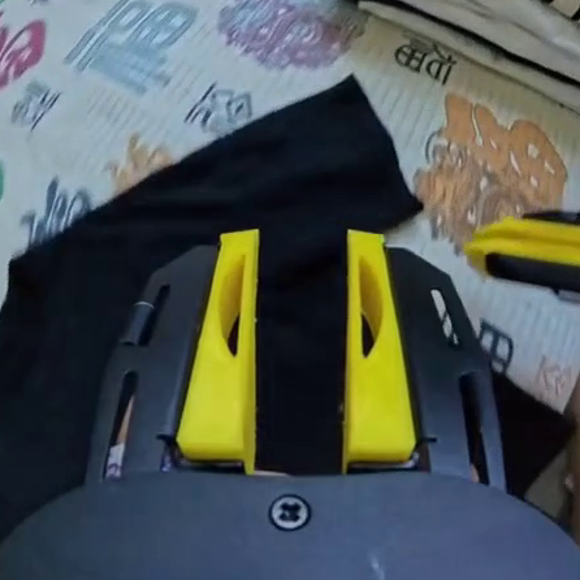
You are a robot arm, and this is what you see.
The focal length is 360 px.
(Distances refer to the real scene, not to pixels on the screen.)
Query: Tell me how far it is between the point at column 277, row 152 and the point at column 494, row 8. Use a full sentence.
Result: Going straight from the point at column 277, row 152 to the point at column 494, row 8 covers 30.1 centimeters.
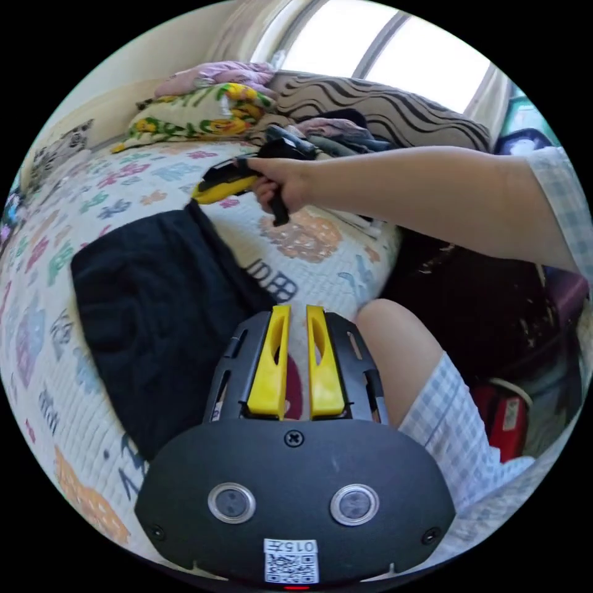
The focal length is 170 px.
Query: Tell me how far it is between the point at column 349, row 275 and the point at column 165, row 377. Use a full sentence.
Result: Going straight from the point at column 349, row 275 to the point at column 165, row 377 covers 35.2 centimeters.
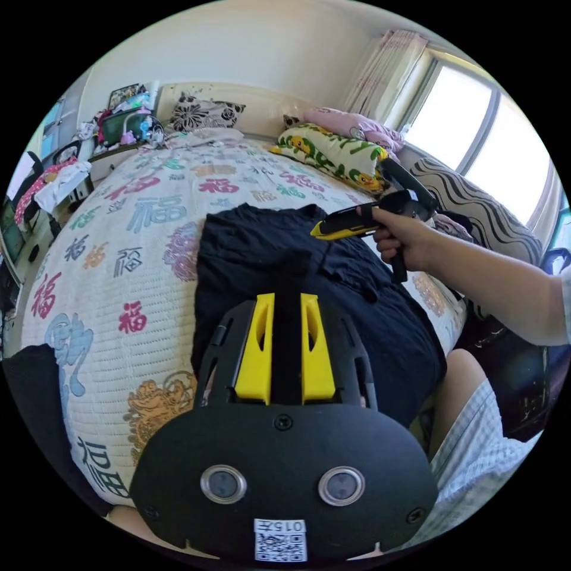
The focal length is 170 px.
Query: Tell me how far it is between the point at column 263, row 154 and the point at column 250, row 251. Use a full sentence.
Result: Going straight from the point at column 263, row 154 to the point at column 250, row 251 covers 104.3 centimeters.
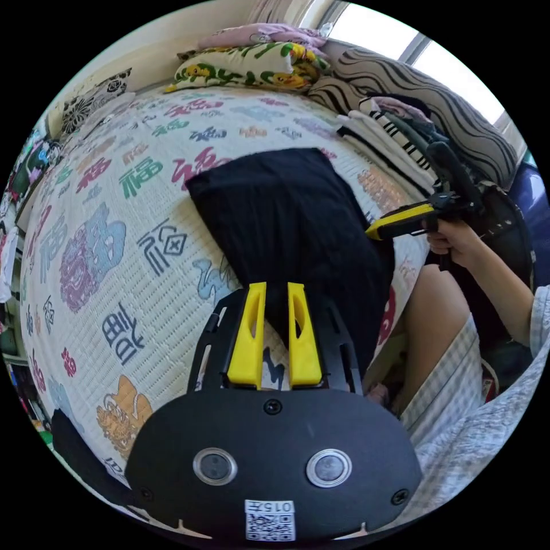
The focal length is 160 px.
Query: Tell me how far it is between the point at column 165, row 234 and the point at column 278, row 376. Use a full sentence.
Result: Going straight from the point at column 165, row 234 to the point at column 278, row 376 covers 24.8 centimeters.
